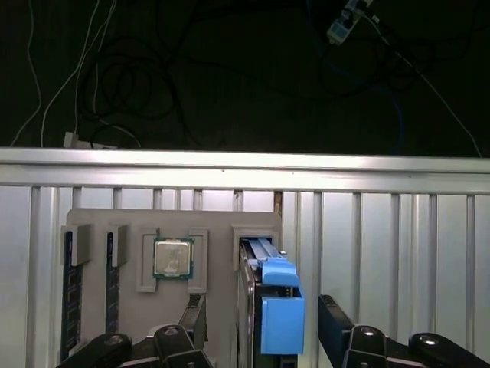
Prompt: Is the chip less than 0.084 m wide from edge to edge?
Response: Yes.

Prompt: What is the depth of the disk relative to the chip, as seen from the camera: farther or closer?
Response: Closer.

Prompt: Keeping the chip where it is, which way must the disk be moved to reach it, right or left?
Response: Left.

